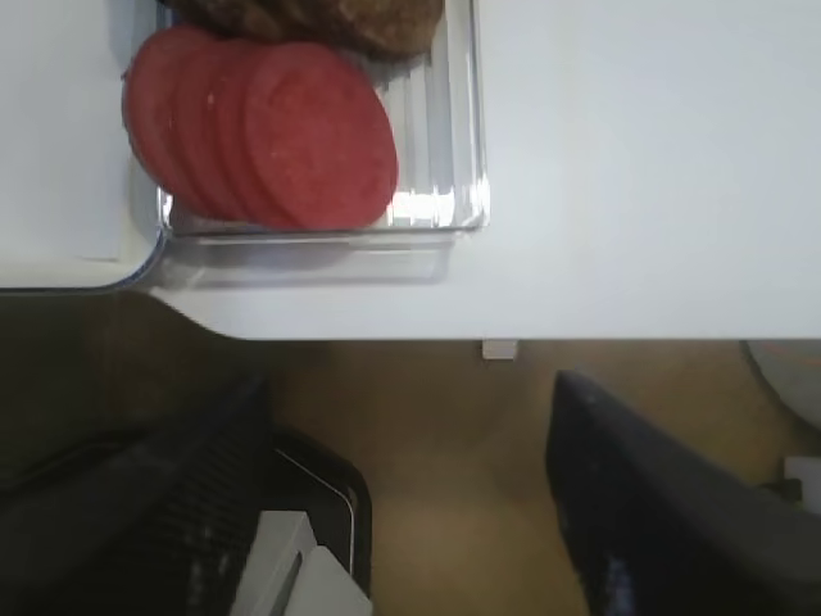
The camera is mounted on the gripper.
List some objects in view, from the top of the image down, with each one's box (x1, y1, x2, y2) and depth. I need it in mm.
1. clear plastic tray: [158, 0, 489, 245]; 314 mm
2. white tray: [0, 0, 160, 290]; 293 mm
3. red round slice: [123, 26, 214, 216]; 239 mm
4. red round slice: [173, 40, 257, 219]; 245 mm
5. red round slice: [244, 44, 398, 231]; 270 mm
6. red round slice: [214, 47, 298, 230]; 252 mm

